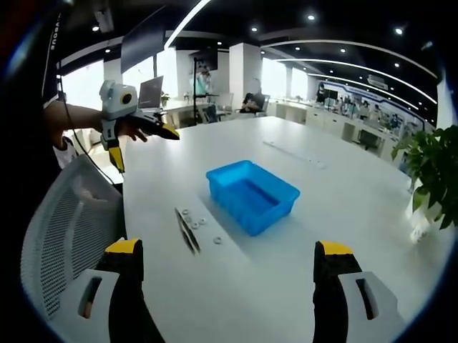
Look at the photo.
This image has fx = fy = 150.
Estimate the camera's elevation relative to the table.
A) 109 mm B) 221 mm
B
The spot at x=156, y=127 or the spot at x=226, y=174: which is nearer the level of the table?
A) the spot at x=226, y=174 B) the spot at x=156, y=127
A
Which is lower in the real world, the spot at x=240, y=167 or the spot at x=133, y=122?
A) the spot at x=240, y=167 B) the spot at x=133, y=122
A
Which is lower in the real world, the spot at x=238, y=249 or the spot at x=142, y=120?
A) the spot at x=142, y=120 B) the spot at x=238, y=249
B
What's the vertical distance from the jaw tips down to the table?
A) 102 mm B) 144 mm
A
